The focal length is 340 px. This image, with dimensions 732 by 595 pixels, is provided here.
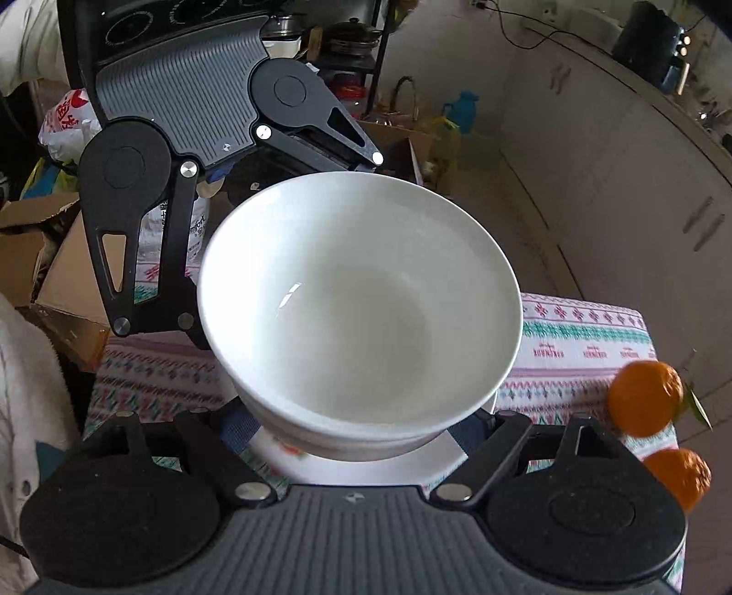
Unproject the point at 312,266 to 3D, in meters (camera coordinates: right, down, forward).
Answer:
(-0.018, -0.020, 0.140)

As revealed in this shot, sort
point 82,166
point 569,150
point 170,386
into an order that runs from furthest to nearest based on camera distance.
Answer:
1. point 569,150
2. point 170,386
3. point 82,166

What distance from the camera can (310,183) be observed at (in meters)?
0.126

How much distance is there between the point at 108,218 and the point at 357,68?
1.326 meters

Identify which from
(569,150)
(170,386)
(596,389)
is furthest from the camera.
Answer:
(569,150)

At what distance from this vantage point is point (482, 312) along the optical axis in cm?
11.8

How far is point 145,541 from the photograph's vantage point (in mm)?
38

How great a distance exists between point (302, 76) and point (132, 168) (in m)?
0.095

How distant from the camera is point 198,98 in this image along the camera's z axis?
11.4cm

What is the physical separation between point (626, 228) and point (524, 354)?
91.0cm

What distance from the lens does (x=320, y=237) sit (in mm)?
137

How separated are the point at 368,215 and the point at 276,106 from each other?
0.235 ft

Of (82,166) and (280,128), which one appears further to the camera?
(280,128)

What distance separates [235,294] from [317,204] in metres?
0.049

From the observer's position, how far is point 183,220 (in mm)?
124

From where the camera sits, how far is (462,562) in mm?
39

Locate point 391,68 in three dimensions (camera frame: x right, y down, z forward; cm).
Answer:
(16.7, -110.7, 124.3)

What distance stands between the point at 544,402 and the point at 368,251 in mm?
226

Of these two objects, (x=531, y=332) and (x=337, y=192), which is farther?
(x=531, y=332)

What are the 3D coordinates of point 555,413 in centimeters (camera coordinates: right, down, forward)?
(17.8, 8.8, 25.7)

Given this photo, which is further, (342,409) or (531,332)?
(531,332)

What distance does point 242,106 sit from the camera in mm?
127

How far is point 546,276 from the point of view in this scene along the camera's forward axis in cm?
117.0
